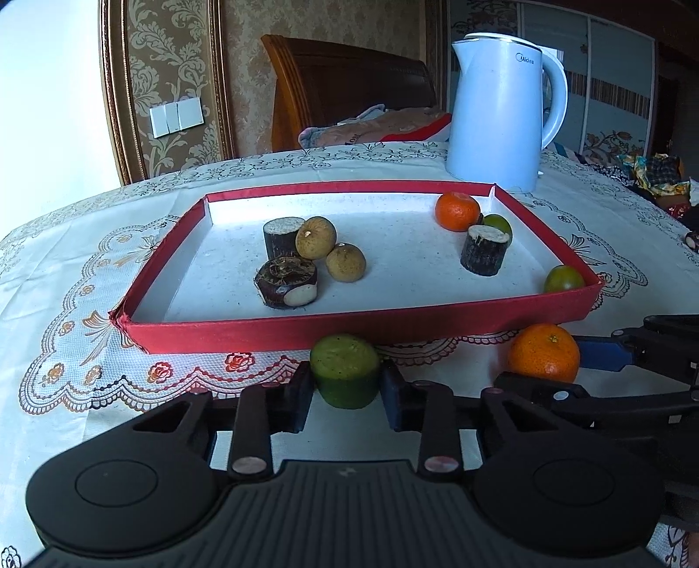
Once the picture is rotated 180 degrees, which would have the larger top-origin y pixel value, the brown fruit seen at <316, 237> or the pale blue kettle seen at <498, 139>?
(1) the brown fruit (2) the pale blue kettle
2
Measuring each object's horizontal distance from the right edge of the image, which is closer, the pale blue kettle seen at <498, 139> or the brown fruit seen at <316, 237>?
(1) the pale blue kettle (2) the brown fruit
1
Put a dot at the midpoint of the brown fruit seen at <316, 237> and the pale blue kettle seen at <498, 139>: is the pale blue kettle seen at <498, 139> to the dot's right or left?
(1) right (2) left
1
